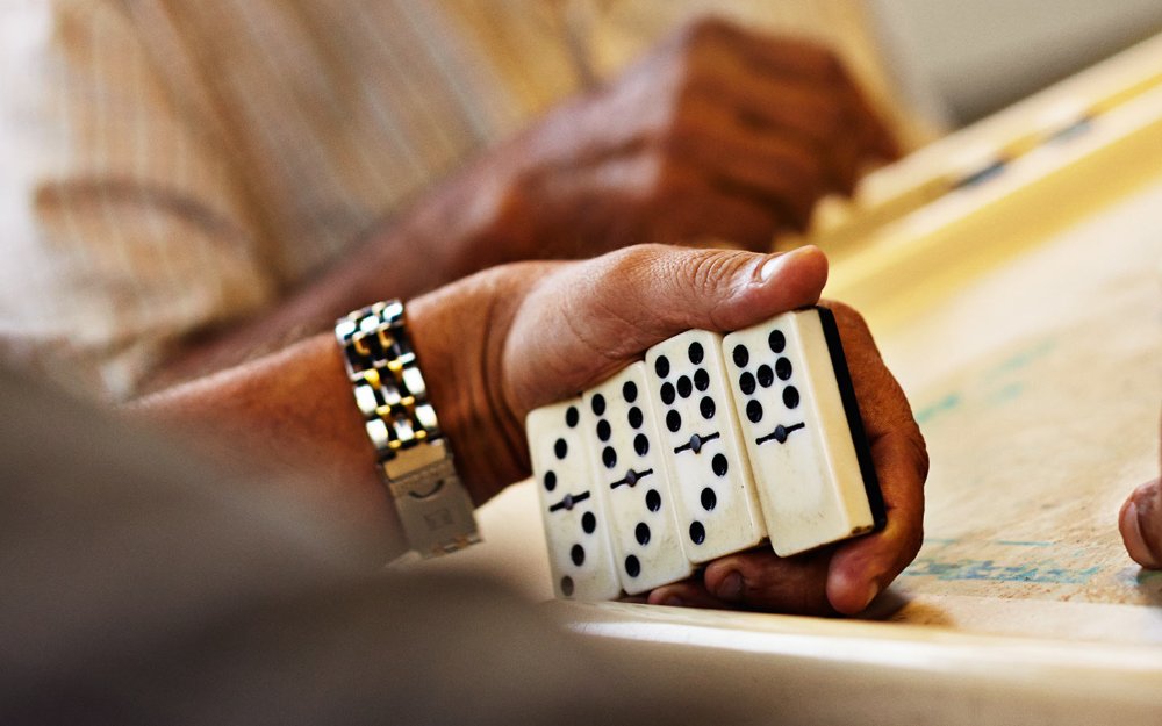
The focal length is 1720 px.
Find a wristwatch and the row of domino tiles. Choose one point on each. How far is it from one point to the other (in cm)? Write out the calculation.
Wristwatch: pixel (404, 430), depth ≈ 49.0 cm
Row of domino tiles: pixel (704, 458), depth ≈ 39.2 cm
Gap across the image ≈ 7.8 cm
Depth gap = 49.0 - 39.2 = 9.8 cm
Total distance = sqrt(gap across the image^2 + depth gap^2) = sqrt(7.8^2 + 9.8^2) = 12.5 cm
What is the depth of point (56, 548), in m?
0.282
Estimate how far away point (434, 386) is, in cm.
50.1
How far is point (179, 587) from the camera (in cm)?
28.5
